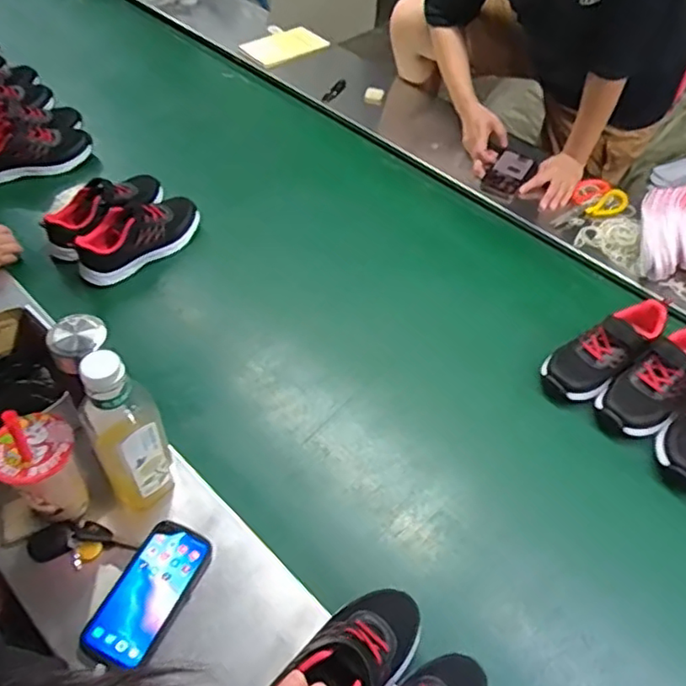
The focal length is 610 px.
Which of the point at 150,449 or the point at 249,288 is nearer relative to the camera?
the point at 150,449

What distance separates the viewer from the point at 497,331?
1.01 metres

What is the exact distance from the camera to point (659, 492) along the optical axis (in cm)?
83.4

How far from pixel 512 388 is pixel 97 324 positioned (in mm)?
604

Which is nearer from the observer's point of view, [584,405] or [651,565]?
[651,565]

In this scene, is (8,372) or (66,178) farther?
(66,178)

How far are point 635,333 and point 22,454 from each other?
32.95 inches

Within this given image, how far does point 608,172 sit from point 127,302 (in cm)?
106.8

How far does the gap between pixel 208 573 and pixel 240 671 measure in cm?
11.2

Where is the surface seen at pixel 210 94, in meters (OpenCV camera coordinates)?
(-0.308, -0.575, 1.403)

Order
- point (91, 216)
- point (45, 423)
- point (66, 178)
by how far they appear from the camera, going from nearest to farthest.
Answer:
point (45, 423), point (91, 216), point (66, 178)

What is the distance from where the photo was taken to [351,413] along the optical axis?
89.4cm

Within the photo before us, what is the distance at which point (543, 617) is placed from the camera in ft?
2.36

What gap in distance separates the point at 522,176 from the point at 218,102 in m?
0.70

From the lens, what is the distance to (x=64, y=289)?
1.03 meters

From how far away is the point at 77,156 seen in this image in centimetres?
123.3

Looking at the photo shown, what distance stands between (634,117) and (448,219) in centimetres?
46.3

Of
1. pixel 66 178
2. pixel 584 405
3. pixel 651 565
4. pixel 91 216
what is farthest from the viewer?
pixel 66 178

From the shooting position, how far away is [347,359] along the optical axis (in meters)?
1.00

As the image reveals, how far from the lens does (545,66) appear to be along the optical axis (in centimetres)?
119.6

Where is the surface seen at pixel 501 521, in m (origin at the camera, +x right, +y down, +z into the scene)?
(0.208, 0.234, 0.796)

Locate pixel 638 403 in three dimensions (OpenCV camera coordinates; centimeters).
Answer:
(42.5, 8.7, 87.2)

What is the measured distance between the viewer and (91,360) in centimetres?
61.6
